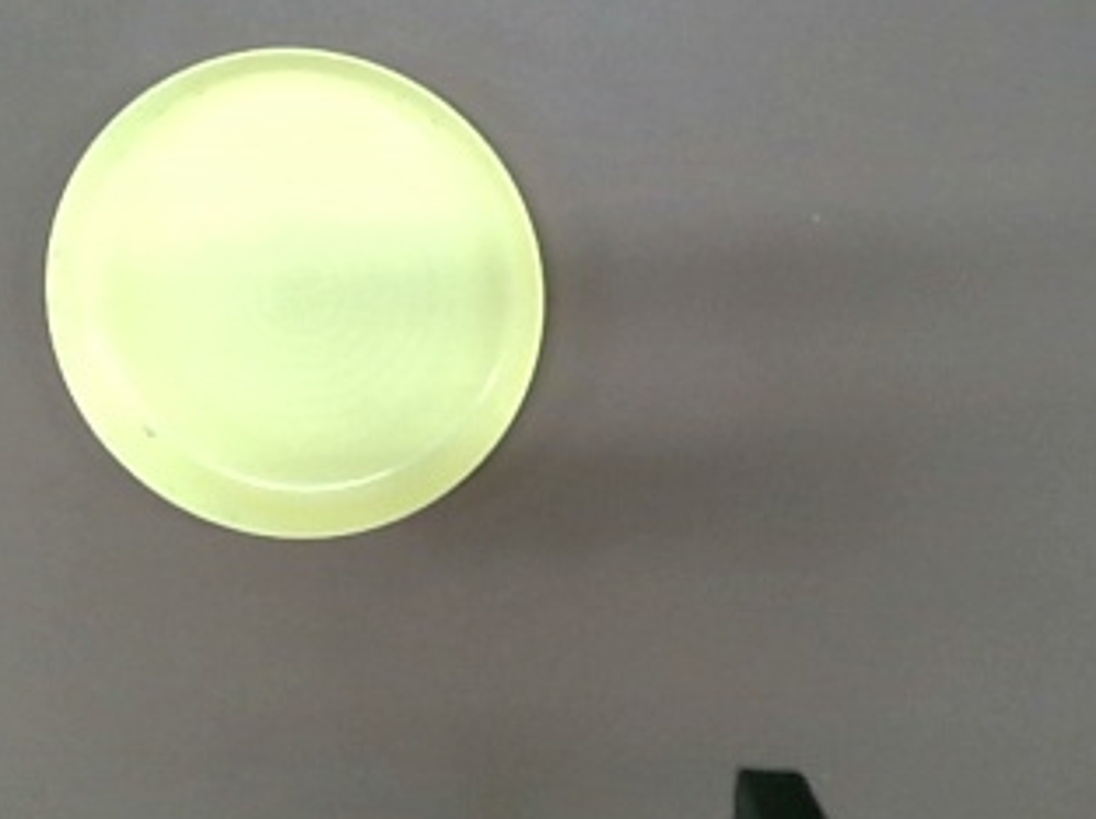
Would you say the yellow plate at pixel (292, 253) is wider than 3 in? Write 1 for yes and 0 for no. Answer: 1
